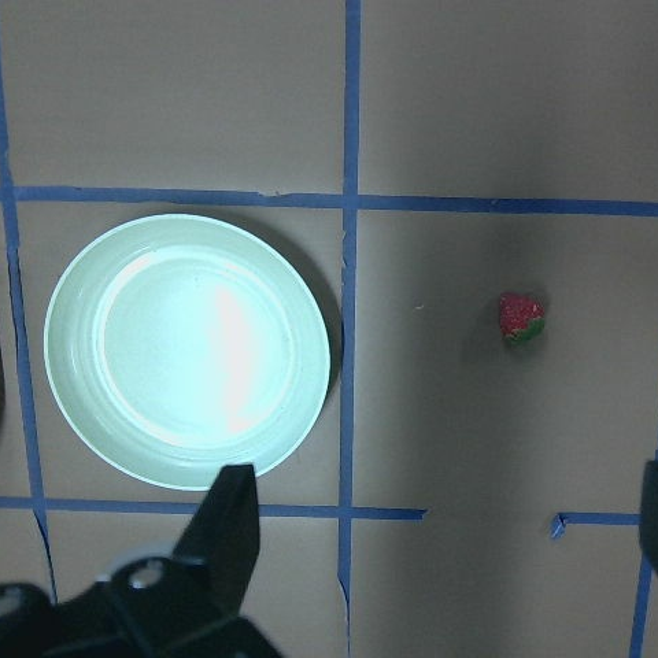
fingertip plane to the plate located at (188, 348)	11.7 inches
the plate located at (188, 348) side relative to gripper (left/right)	left
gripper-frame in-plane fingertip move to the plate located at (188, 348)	6.8 inches left, 1.6 inches down
